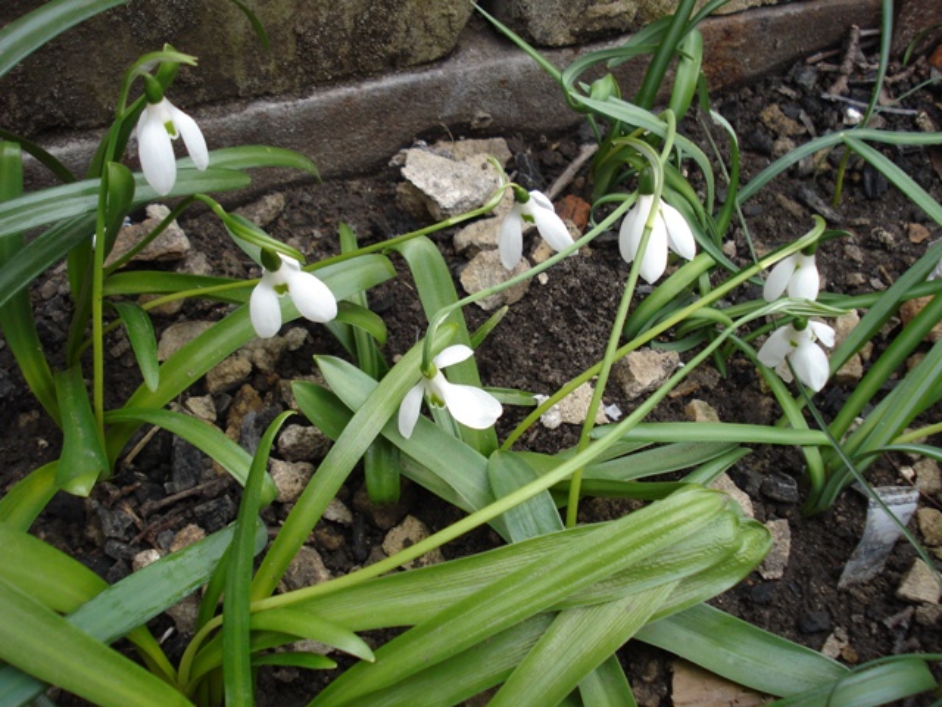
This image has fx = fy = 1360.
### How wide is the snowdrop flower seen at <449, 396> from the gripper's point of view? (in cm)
~2.4 cm

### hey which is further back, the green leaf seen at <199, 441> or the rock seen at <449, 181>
the rock

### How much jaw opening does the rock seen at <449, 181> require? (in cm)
~2.3 cm

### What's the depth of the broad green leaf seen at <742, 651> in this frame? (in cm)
~37.7 cm

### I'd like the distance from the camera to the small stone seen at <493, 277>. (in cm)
~47.5 cm

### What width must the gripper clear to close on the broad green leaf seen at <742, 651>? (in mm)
~16 mm

